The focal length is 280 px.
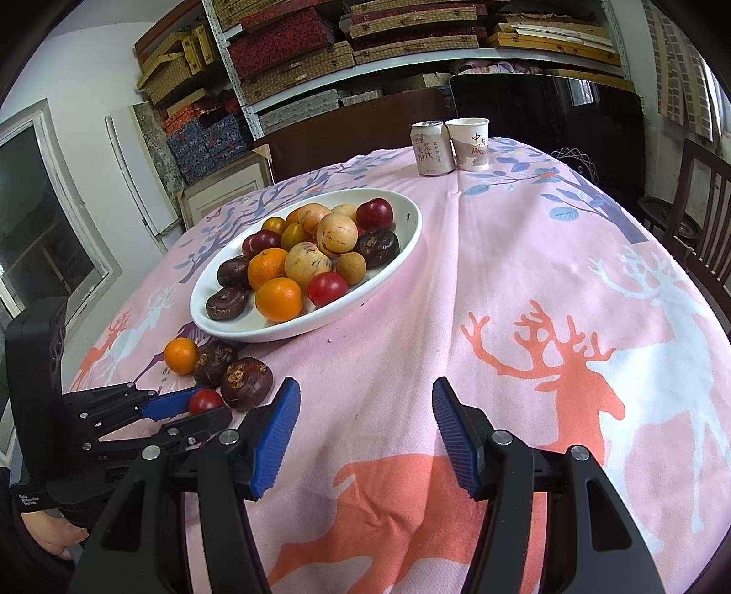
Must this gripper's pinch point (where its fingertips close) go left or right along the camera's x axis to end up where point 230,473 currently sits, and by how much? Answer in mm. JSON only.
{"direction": "left", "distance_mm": 38}

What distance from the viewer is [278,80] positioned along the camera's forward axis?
0.881 meters

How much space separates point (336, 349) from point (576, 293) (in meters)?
0.189

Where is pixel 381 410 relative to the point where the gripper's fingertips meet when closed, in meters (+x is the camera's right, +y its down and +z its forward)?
(0.007, 0.020, 0.024)

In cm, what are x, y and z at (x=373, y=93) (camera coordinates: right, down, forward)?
(2.5, -96.2, 96.8)

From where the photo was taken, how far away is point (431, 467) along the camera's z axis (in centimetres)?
12.3

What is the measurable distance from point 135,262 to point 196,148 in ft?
2.384

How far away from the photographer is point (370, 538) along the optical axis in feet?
0.333

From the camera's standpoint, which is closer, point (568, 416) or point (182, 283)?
point (568, 416)

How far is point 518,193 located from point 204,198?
1507 mm

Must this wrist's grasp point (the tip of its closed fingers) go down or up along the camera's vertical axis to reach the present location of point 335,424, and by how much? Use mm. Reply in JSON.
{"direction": "down", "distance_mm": 30}

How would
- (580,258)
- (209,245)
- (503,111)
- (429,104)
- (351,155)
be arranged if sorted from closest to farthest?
(580,258)
(209,245)
(503,111)
(429,104)
(351,155)

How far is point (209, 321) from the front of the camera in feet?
0.770

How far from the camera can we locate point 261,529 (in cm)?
11.2

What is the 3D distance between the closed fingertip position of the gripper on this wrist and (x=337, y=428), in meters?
0.044

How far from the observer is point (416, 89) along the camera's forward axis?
921mm

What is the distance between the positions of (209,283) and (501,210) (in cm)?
34.4

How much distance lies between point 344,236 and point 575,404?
0.209 metres

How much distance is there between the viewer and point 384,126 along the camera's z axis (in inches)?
39.71

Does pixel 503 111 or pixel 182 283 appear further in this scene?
pixel 503 111

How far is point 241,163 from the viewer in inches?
45.20

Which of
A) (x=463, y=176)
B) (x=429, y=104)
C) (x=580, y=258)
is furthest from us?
(x=429, y=104)

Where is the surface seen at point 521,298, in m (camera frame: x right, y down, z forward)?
(0.112, -0.009, 0.183)

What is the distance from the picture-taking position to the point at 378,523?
4.22 inches

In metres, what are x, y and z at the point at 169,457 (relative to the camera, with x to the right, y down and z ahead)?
(-0.061, 0.045, 0.062)

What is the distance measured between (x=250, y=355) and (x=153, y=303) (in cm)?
29.6

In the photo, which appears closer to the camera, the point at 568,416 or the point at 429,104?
the point at 568,416
